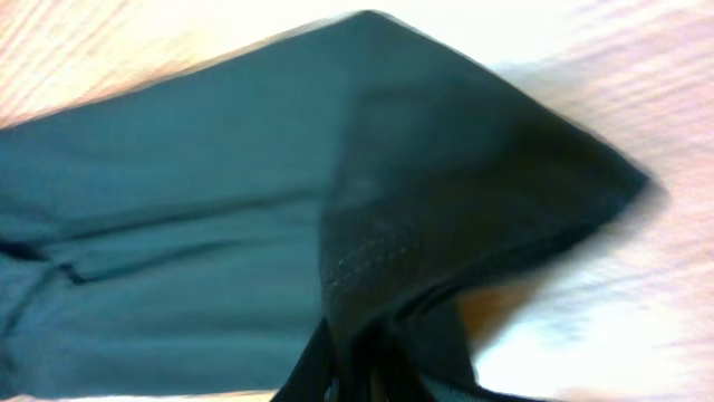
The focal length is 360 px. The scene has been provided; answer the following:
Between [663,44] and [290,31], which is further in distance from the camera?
[290,31]

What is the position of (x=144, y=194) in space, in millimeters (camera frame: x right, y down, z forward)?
(-140, -3, 241)

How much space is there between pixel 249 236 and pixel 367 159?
9.7 centimetres

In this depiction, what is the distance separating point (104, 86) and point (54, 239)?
5.31 inches

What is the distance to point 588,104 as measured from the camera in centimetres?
15.2

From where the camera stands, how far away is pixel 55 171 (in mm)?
259

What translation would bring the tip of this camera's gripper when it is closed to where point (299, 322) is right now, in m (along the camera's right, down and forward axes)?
(-0.036, 0.046, 0.145)

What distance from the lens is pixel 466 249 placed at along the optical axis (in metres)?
0.177

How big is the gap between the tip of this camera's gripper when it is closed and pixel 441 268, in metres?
0.097

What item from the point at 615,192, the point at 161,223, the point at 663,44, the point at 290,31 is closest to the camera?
the point at 663,44

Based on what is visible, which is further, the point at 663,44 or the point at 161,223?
the point at 161,223

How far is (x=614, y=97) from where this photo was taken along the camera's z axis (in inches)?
5.85

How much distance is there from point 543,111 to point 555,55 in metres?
0.023

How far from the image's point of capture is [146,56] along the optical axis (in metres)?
0.209

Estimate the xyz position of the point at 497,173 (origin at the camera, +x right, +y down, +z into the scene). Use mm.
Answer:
(67, -12, 168)

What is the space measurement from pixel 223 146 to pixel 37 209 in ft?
0.601

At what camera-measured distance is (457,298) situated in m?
0.198

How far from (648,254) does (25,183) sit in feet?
1.317

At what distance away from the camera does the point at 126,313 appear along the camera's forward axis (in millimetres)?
286

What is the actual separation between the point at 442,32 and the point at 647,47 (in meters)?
0.079

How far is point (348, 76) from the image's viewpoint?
0.177 m

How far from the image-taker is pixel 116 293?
28.1 centimetres

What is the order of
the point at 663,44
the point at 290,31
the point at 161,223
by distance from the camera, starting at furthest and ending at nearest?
the point at 161,223 > the point at 290,31 > the point at 663,44

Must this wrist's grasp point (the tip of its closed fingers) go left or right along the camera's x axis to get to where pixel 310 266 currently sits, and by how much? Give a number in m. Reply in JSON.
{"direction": "left", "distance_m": 0.026}

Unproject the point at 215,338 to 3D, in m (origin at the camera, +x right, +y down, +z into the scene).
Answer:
(-0.103, 0.104, 0.268)

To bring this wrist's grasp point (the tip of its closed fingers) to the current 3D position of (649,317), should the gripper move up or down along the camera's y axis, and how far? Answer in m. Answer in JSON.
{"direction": "down", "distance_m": 0.022}
